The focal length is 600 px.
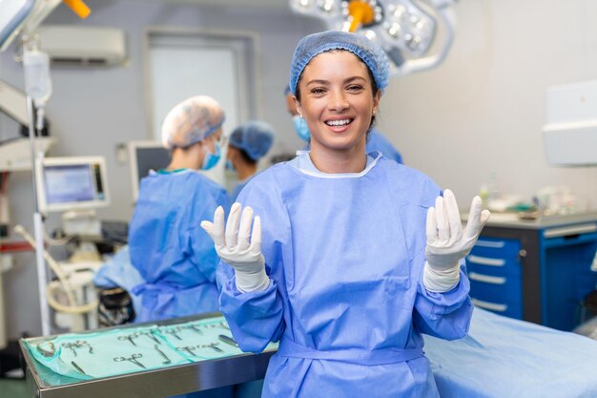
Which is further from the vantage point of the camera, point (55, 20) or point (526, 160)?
point (55, 20)

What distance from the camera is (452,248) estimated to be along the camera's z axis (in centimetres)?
114

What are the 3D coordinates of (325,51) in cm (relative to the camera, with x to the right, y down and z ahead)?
(6, -33, 131)

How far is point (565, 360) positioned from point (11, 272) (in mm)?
4025

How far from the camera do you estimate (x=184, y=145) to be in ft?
7.66

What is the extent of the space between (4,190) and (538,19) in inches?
143

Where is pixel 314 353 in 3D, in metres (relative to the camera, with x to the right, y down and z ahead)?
(0.03, 0.32, 1.25)

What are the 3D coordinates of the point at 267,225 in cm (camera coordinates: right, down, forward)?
(-7, 6, 127)

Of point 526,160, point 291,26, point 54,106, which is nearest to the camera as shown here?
point 526,160

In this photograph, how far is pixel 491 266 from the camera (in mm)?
3223

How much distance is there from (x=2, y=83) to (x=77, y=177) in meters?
0.75

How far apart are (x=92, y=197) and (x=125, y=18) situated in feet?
5.86

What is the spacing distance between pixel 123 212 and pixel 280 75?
187 centimetres

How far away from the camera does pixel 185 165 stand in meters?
2.34

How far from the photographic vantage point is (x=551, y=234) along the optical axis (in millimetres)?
2951

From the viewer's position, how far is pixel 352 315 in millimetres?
1235

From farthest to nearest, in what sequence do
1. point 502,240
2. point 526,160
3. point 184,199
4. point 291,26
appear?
point 291,26 > point 526,160 > point 502,240 > point 184,199

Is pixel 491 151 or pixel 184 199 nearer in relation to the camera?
pixel 184 199

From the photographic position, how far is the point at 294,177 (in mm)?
1349

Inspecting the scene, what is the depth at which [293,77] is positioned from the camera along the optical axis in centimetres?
139

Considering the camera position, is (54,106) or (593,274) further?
(54,106)

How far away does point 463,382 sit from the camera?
141cm

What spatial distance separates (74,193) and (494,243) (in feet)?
8.08
